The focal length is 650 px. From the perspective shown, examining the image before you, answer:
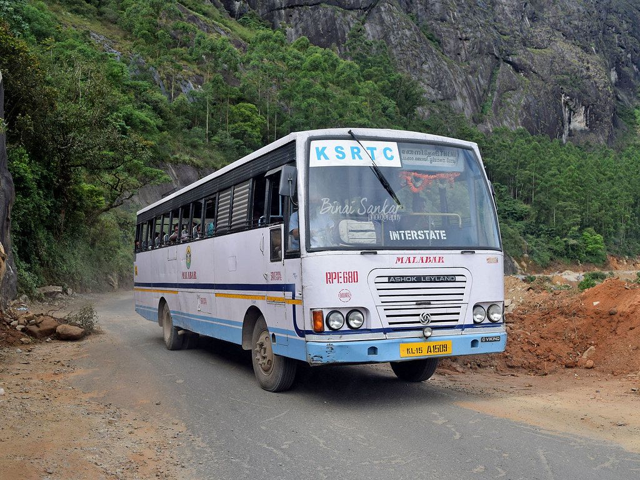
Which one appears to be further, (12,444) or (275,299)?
(275,299)

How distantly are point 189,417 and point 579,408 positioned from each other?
4.50 meters

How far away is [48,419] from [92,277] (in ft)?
85.4

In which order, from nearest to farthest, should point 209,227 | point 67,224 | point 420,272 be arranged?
point 420,272 → point 209,227 → point 67,224

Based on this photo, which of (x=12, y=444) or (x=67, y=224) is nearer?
(x=12, y=444)

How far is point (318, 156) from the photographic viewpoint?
7832 mm

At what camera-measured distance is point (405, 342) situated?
7.48 meters

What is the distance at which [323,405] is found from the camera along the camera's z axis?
25.9 feet

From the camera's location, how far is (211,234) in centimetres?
1095

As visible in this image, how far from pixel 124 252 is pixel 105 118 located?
911cm

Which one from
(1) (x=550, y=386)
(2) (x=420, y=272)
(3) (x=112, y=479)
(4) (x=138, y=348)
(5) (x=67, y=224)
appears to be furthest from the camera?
(5) (x=67, y=224)

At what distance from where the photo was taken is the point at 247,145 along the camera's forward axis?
60656mm

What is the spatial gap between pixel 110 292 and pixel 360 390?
2614cm

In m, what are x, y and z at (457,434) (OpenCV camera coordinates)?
(1.34, 1.89, 6.38)

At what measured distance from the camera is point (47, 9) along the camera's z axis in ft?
208

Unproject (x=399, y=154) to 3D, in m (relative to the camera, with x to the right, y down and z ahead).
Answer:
(0.99, -1.06, 8.09)

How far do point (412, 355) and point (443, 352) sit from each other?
41 centimetres

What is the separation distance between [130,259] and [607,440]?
32.8 meters

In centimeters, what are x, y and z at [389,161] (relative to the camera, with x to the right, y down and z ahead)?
(85, -96, 799)

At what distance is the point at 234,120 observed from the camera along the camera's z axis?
60625mm

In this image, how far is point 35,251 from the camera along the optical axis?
27031 millimetres

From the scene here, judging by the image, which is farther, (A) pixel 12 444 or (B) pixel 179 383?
(B) pixel 179 383

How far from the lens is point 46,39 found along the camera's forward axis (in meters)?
36.0
